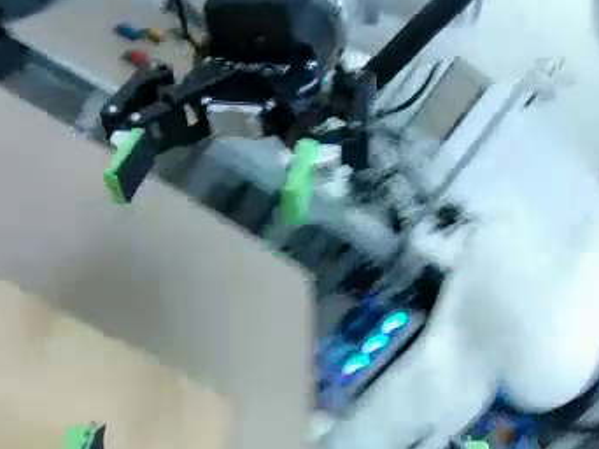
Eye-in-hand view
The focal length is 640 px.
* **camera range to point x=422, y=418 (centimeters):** 70
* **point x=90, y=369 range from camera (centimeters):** 36
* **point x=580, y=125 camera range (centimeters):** 327
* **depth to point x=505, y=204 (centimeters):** 183
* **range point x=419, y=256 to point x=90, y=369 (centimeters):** 160
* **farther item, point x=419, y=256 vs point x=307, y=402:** point x=419, y=256
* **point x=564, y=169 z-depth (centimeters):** 177
